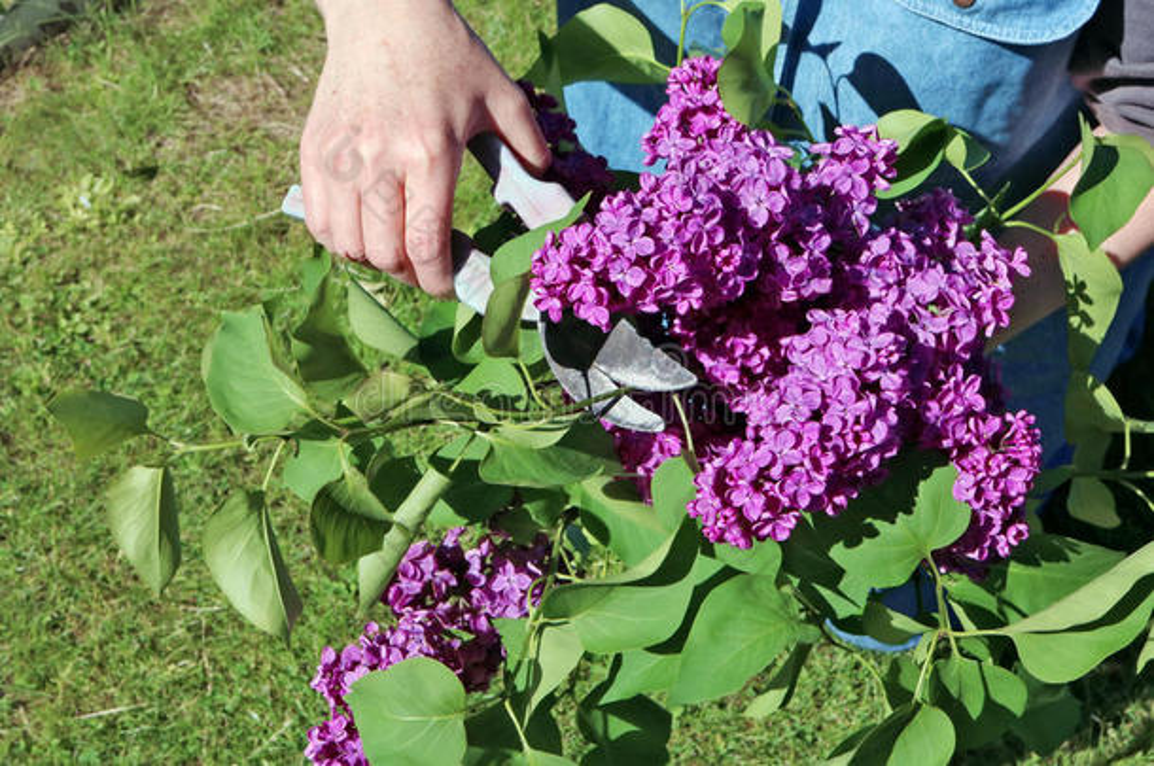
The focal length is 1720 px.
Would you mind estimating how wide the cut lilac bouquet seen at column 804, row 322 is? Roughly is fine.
~10 in
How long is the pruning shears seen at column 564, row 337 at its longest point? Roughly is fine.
~9 in
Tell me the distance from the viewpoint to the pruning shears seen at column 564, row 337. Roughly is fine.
~36 in
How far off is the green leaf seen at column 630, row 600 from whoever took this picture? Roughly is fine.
~35 in
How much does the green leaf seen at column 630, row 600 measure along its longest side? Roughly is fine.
~3 in
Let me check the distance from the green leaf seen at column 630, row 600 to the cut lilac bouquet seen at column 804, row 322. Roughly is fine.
~7 in
